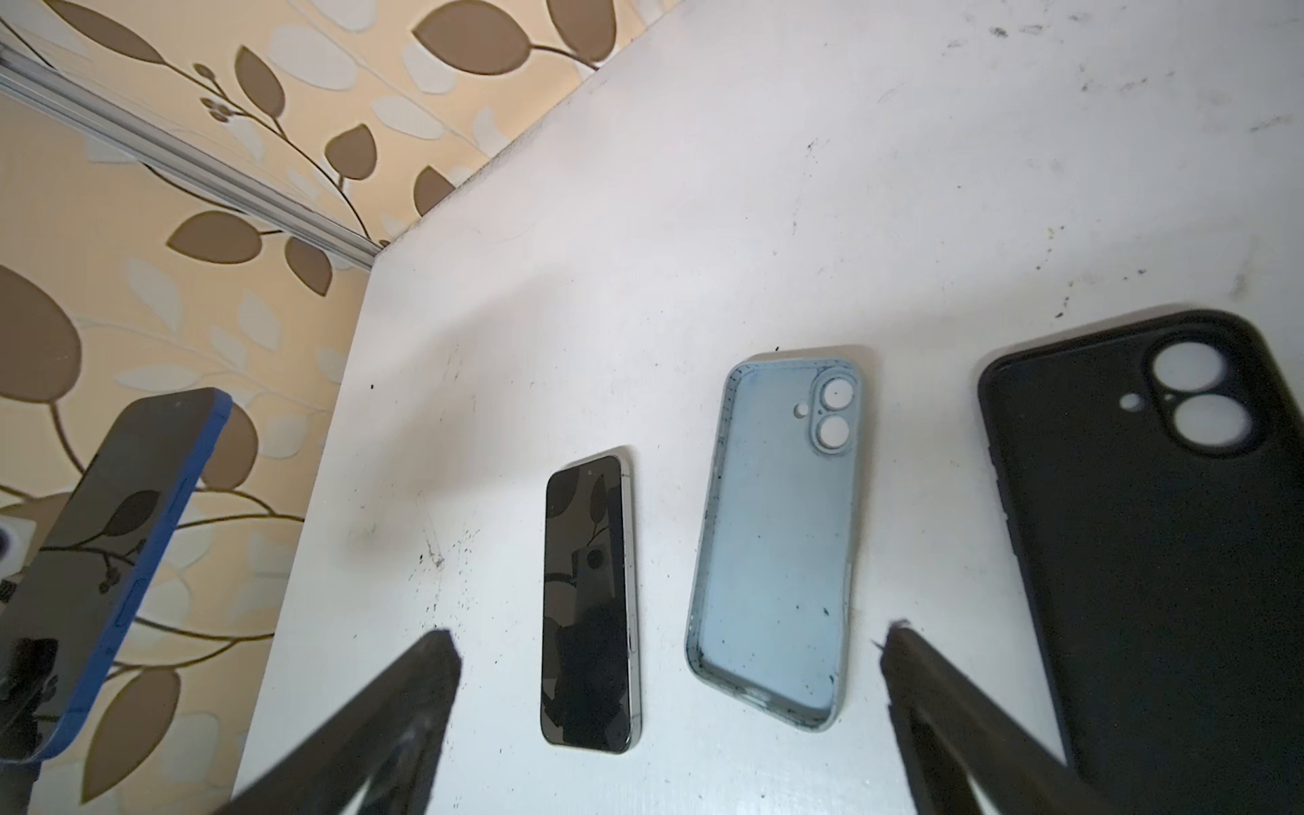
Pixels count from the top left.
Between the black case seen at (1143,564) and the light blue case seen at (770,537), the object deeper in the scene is the light blue case.
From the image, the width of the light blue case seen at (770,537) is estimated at 7.6 cm.
